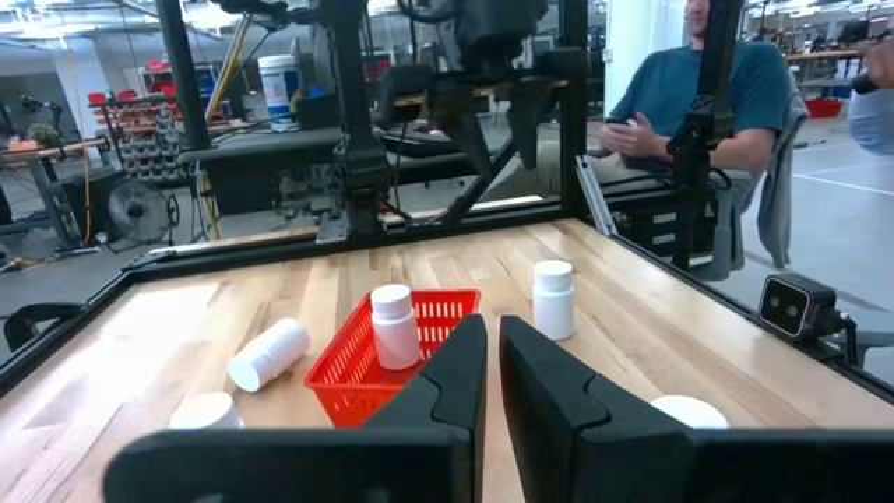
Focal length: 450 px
### Relative to the gripper's current aim, how far over and up or down is the basket at pixel (366, 366) (millimetres)?
Left 88 millimetres and down 181 millimetres.

### Estimate how much forward motion is left before the fingertips draw even with the basket at pixel (366, 366). Give it in millimetres.
258 millimetres.

